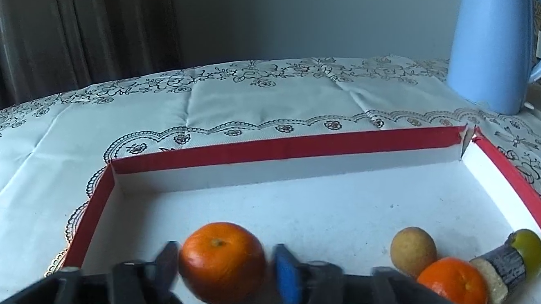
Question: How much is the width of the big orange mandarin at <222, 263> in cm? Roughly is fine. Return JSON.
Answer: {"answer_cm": 4}

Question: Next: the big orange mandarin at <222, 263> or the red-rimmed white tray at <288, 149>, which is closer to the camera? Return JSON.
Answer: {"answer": "big orange mandarin"}

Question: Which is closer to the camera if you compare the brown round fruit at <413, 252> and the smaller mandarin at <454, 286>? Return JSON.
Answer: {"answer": "smaller mandarin"}

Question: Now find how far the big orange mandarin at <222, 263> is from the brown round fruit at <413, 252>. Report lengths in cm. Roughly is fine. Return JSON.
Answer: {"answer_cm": 11}

